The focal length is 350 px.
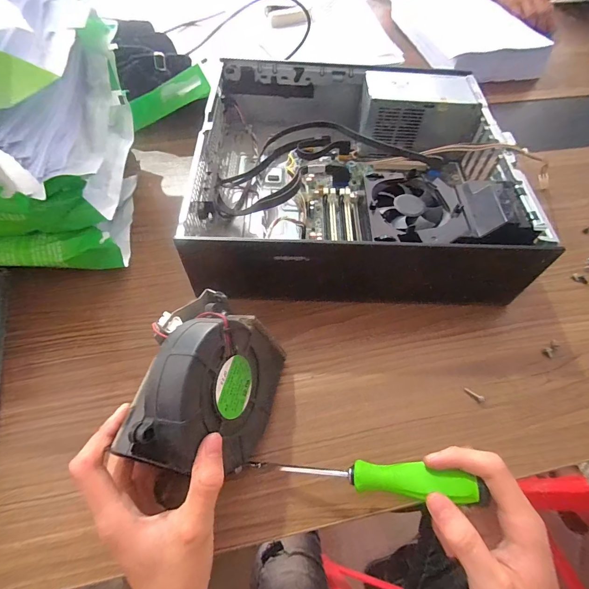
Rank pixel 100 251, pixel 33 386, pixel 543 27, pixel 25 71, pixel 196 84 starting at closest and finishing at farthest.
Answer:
pixel 25 71 < pixel 33 386 < pixel 100 251 < pixel 196 84 < pixel 543 27

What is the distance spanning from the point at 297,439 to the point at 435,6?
1.001m

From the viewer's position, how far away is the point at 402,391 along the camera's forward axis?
13.83 inches

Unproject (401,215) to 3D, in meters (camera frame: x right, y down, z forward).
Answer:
(0.119, -0.088, 0.383)

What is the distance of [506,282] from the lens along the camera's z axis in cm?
39.2

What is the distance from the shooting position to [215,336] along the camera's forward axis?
0.250m

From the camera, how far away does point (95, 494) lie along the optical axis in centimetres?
21.8

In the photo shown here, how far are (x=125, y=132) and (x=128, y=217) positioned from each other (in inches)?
4.85

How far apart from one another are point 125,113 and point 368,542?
1.069 metres

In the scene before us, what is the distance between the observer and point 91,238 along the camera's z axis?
0.380m

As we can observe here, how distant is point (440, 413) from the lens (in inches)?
13.44

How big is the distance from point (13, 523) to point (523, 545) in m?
0.383

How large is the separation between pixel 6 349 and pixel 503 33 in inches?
39.85

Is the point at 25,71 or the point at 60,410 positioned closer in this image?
the point at 25,71

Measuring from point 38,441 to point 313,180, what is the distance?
0.427 meters

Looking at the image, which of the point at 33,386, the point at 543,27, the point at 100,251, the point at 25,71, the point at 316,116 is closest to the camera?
the point at 25,71

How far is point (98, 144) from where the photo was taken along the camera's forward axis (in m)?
0.373

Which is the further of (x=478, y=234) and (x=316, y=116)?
(x=316, y=116)

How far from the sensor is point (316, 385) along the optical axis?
0.350m

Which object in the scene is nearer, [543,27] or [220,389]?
[220,389]

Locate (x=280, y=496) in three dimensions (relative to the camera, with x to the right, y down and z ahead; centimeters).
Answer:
(-1.2, 17.5, 29.8)

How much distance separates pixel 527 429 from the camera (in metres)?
0.335

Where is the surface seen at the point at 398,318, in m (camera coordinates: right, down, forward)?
(0.117, 0.028, 0.388)
